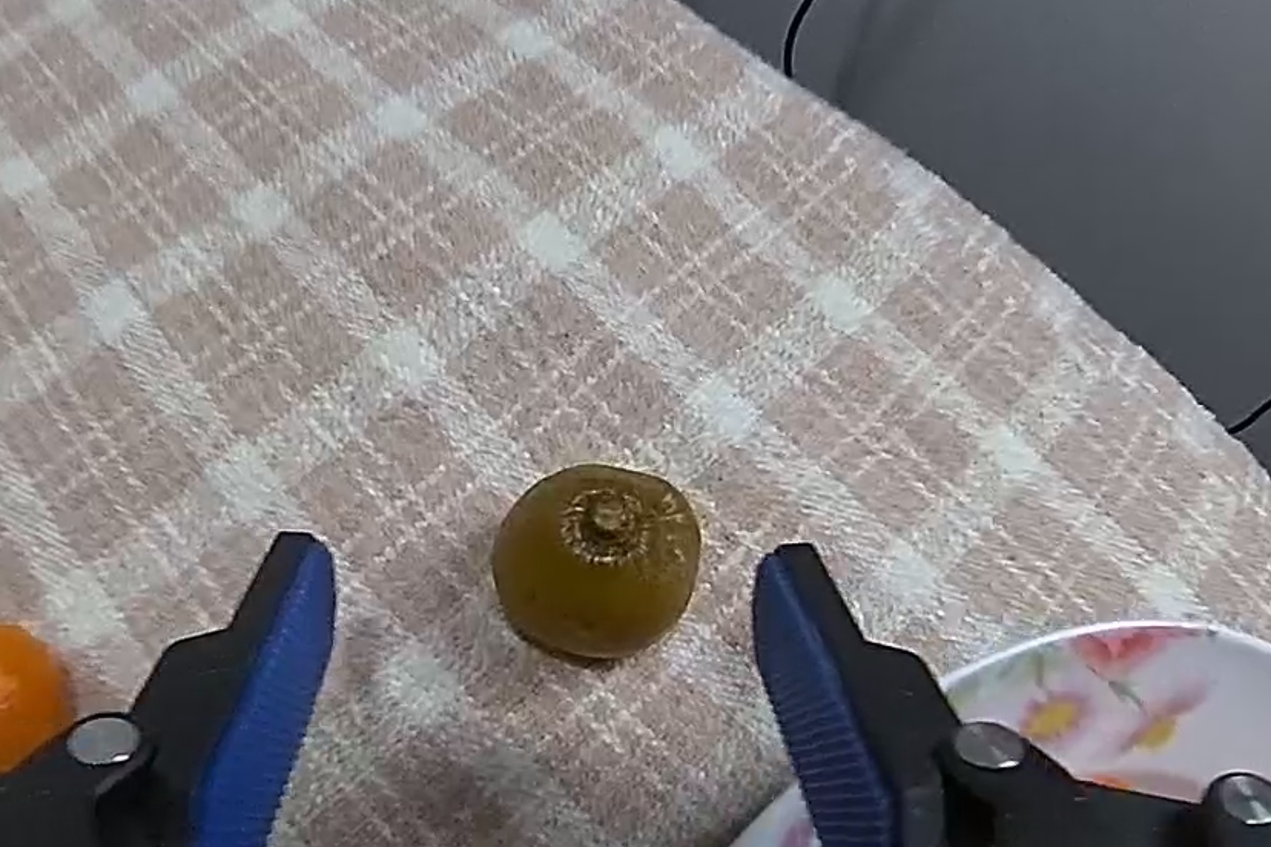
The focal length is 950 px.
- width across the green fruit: 3.2 cm
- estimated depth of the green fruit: 13.6 cm
